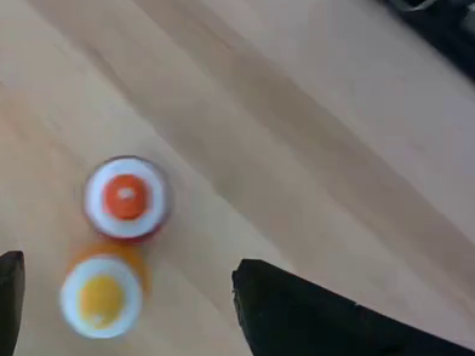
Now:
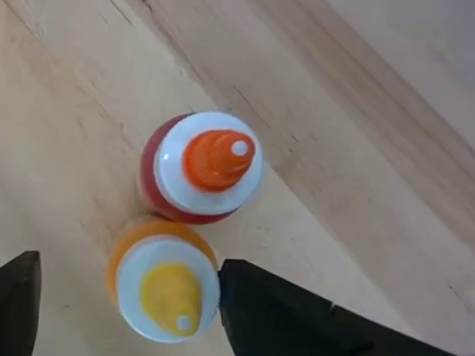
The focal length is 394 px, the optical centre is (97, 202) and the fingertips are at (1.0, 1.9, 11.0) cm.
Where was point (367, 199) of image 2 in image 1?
[295, 208]
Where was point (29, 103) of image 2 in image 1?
[1, 145]
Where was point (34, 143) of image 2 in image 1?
[7, 178]
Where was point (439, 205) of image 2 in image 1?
[357, 210]
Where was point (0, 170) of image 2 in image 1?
out of view
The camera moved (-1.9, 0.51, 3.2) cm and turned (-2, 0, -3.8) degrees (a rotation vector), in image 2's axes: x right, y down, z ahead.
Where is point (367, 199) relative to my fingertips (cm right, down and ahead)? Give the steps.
Same point in image 1: (295, 208)
Lens distortion: small
With the camera's turn undone = (295, 208) rotated by (2, 0, 3.8) degrees = (295, 207)
Shift in x = 295 - 367 = -72 px
Pixels from centre = 295 - 97 = 198 px
Depth = (focal length · move right - pixels from centre · move ahead) / shift = (394 · (-1.9) - 198 · 3.2) / (-72) = (-748.6 - 633.6) / (-72) = -1382.2 / (-72) = 19.2 cm
Right of the camera ≈ 13.3 cm
Down from the camera ≈ -0.2 cm
From the fingertips = (right, down, depth) - fingertips = (13.3, -0.2, 19.2) - (1.0, 1.9, 11.0) = (12.3, -2.1, 8.2) cm
Would the fingertips close on that exact spot? no
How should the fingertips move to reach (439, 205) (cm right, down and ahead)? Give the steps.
Same point in image 1: (357, 210)
Lens distortion: small
With the camera's turn undone = (357, 210) rotated by (2, 0, 3.8) degrees = (356, 213)
Shift in x = 356 - 439 = -83 px
Pixels from centre = 356 - 97 = 259 px
Depth = (focal length · move right - pixels from centre · move ahead) / shift = (394 · (-1.9) - 259 · 3.2) / (-83) = (-748.6 - 828.8) / (-83) = -1577.4 / (-83) = 19.0 cm
Right of the camera ≈ 16.7 cm
Down from the camera ≈ 0.1 cm
From the fingertips = (right, down, depth) - fingertips = (16.7, 0.1, 19.0) - (1.0, 1.9, 11.0) = (15.7, -1.8, 8.0) cm
Would the fingertips close on that exact spot? no
